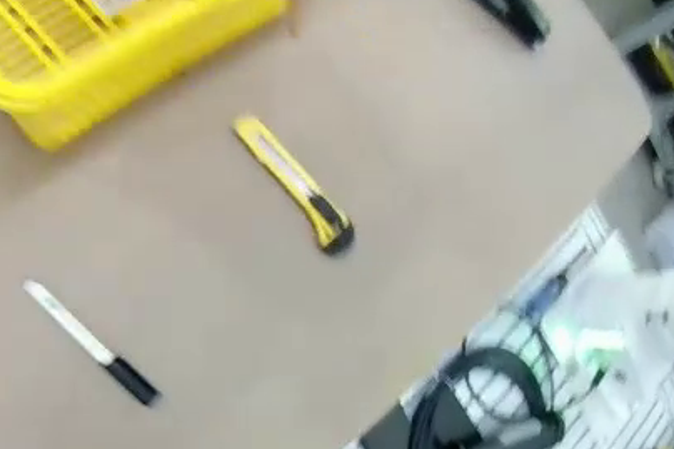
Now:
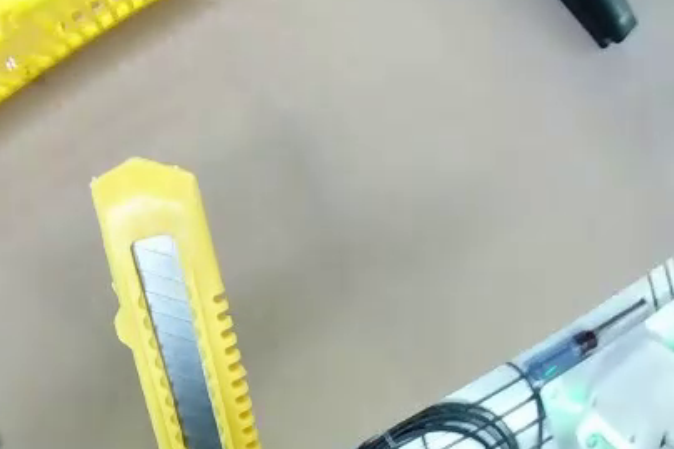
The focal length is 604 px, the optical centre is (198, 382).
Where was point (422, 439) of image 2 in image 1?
[467, 381]
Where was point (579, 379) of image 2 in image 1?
[563, 311]
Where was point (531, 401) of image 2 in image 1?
[534, 336]
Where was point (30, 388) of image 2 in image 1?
[191, 328]
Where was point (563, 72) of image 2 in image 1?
[514, 61]
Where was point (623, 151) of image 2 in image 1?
[562, 108]
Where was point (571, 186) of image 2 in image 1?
[539, 134]
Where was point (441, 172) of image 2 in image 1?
[463, 129]
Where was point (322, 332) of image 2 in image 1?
[417, 250]
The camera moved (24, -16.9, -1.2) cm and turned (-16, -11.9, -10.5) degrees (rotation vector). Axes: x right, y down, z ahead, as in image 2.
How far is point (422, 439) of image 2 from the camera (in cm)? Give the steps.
Match in image 1: (467, 381)
Lens distortion: too large to triangulate
Depth by eye ≈ 61.0 cm
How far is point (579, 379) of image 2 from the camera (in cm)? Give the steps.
Match in image 1: (563, 311)
Lens distortion: too large to triangulate
Depth by eye ≈ 56.9 cm
